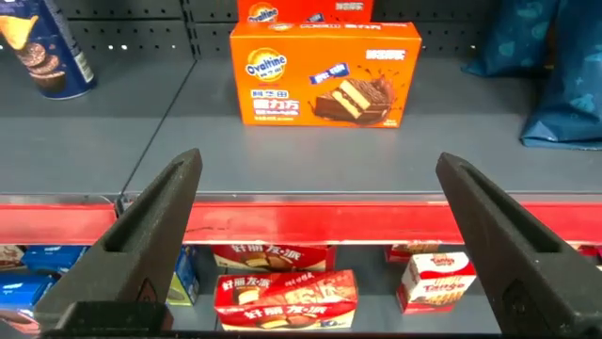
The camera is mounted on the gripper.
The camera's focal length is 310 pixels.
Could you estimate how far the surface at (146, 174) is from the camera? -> 29.4 cm
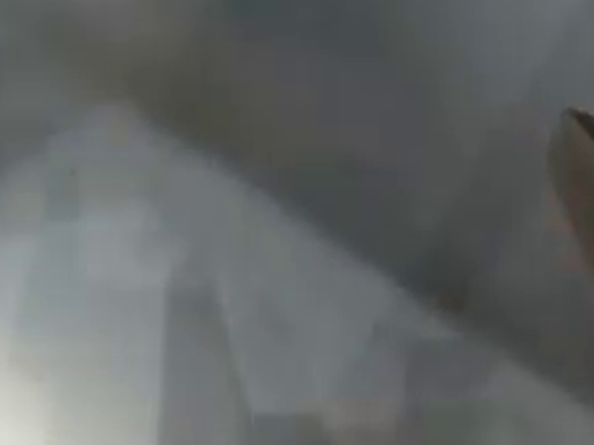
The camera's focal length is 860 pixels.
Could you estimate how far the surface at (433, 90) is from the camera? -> 31.1 cm
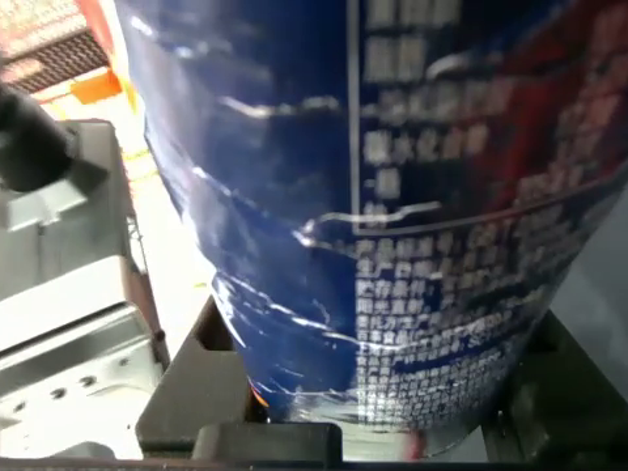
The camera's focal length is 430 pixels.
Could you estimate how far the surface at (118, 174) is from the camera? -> 45.5 cm
